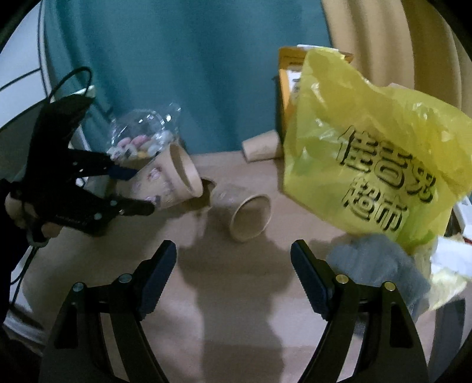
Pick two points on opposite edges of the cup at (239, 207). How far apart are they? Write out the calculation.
Physical size ≈ 6.7 cm
Edges: (231, 235), (246, 188)
Size in the image = √((246 - 231)² + (235 - 188)²) = 49 px
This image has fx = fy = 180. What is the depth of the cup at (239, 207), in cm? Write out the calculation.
Distance from the camera = focal length × physical size / size in the image = 180 × 6.7 / 49 = 24.6 cm
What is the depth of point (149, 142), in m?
0.432
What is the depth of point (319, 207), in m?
0.261
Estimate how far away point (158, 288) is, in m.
0.078
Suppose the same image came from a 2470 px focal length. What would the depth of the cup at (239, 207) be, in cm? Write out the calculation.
Distance from the camera = focal length × physical size / size in the image = 2470 × 6.7 / 49 = 337.7 cm
